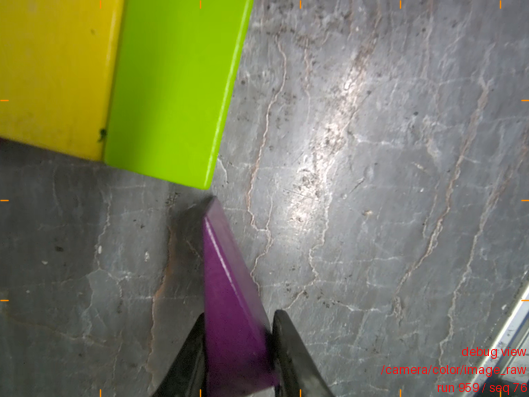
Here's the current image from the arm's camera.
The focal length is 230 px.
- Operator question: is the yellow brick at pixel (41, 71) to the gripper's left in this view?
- yep
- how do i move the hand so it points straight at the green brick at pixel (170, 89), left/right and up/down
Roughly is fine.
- 2 cm left, then 8 cm up
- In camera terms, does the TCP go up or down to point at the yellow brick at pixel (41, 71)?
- up
